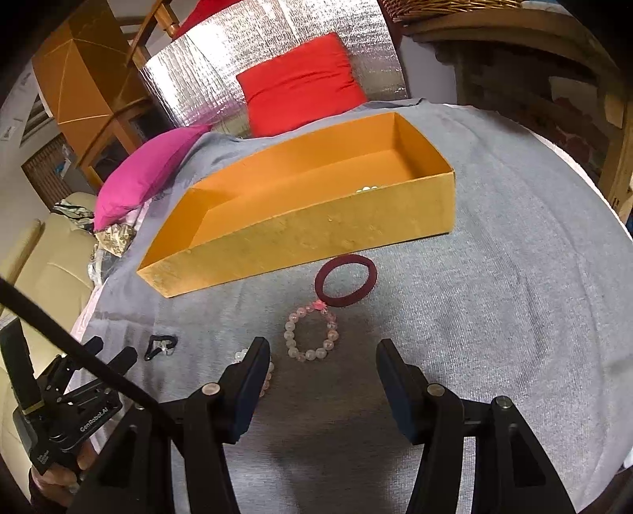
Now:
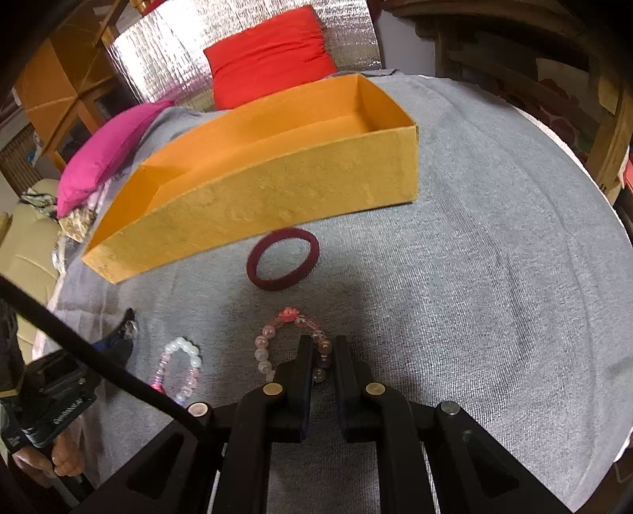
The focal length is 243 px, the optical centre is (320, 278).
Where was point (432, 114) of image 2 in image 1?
[461, 148]
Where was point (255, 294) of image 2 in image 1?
[324, 309]
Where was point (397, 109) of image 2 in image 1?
[435, 152]
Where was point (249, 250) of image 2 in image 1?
[315, 272]
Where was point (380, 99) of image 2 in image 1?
[419, 140]
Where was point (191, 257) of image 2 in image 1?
[256, 277]
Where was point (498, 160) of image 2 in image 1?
[518, 191]
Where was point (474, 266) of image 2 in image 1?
[499, 285]
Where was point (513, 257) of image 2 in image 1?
[530, 276]
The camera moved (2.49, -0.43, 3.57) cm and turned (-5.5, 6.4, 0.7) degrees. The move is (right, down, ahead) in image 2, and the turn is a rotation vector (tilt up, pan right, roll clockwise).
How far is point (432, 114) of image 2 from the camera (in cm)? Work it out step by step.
Match in image 1: (461, 148)
Lens distortion: too large to triangulate
Depth: about 23.1 cm
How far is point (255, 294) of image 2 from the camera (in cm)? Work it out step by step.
Match in image 1: (324, 309)
Lens distortion: small
Corrected for the turn = (324, 309) rotated by (5.5, -6.4, -0.7) degrees = (297, 286)
Parallax in x = 297 - 255 = 42 px
Pixels from centre = 297 - 320 = -23 px
Depth = (focal length * move right - pixels from centre * move ahead) / parallax = (243 * 2.49 - (-23) * 3.57) / 42 = (605.07 - (-82.11)) / 42 = 687.18 / 42 = 16.4 cm
